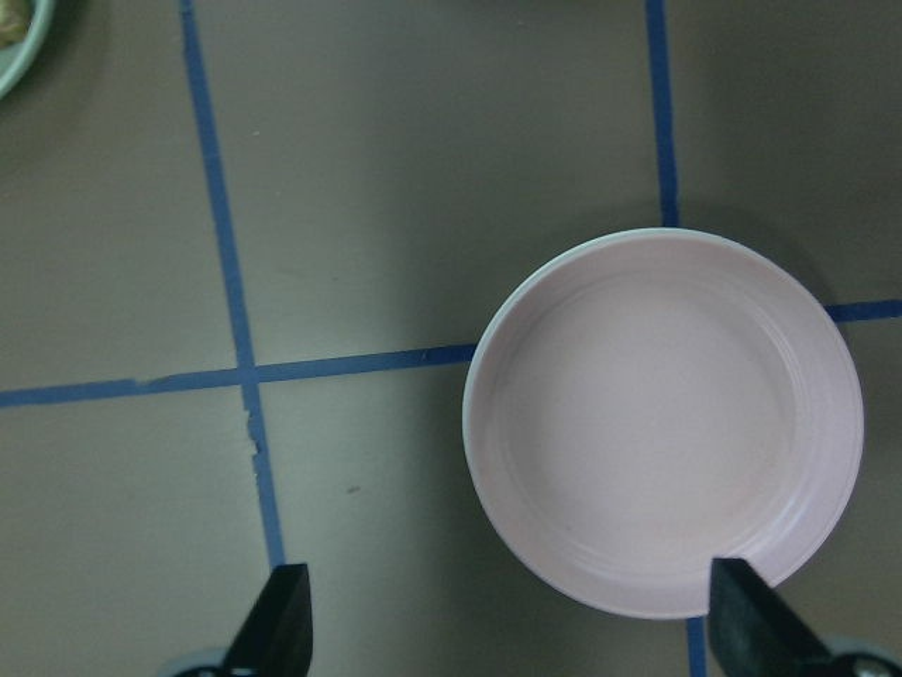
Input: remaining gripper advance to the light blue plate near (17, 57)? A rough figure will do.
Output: 22 centimeters.
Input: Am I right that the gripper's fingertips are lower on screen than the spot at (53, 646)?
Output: No.
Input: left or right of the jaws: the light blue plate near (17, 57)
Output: Left.
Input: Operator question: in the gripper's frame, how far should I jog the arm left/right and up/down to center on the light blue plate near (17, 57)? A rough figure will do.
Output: Left 25 centimeters, up 19 centimeters.
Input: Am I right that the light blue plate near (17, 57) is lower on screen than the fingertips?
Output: No.
